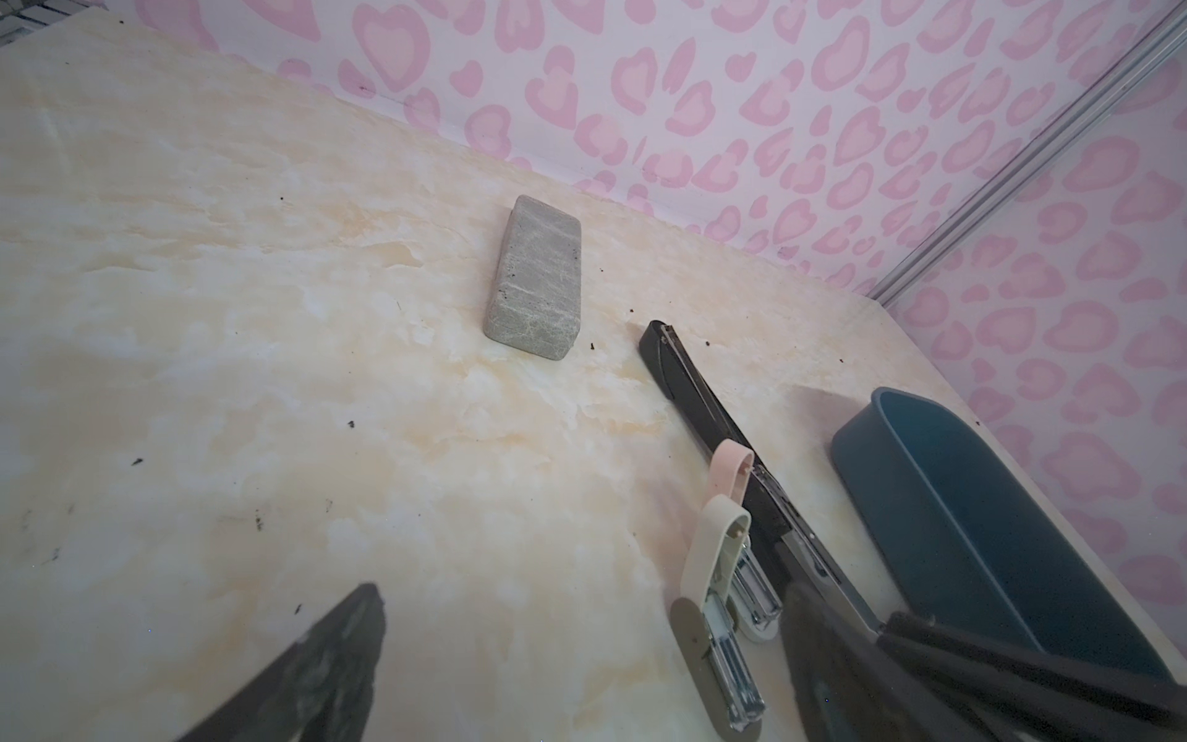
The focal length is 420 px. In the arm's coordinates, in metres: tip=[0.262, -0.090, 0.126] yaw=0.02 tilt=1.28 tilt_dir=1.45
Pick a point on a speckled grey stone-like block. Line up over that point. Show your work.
Speckled grey stone-like block: pixel (533, 313)
Where the gripper would land: (453, 705)
Error right in the picture ≈ 0.007 m
Error up in the picture ≈ 0.203 m
Picture right, in the arm's axes = (cos(yaw), sin(yaw)) = (cos(0.02), sin(0.02)) = (1.000, 0.020)
Picture up, in the arm's axes = (-sin(yaw), cos(yaw)) = (-0.020, 1.000)
Move = error right * picture right + error up * picture up = 0.007 * (1.000, 0.020) + 0.203 * (-0.020, 1.000) = (0.003, 0.203) m
Goal = tip + move = (0.262, -0.090) + (0.003, 0.203) = (0.265, 0.113) m
Length of the move = sqrt(0.003^2 + 0.203^2) = 0.203 m
Lined up already (within 0.02 m)? 0.203 >= 0.02, so no
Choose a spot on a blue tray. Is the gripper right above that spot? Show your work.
Blue tray: pixel (917, 496)
Where the gripper would land: (453, 705)
Error right in the picture ≈ 0.313 m
Error up in the picture ≈ 0.126 m
Picture right, in the arm's axes = (cos(yaw), sin(yaw)) = (cos(0.02), sin(0.02)) = (1.000, 0.020)
Picture up, in the arm's axes = (-sin(yaw), cos(yaw)) = (-0.020, 1.000)
Move = error right * picture right + error up * picture up = 0.313 * (1.000, 0.020) + 0.126 * (-0.020, 1.000) = (0.310, 0.132) m
Goal = tip + move = (0.262, -0.090) + (0.310, 0.132) = (0.572, 0.042) m
Length of the move = sqrt(0.310^2 + 0.132^2) = 0.337 m
Lined up (within 0.02 m)? 0.337 >= 0.02, so no
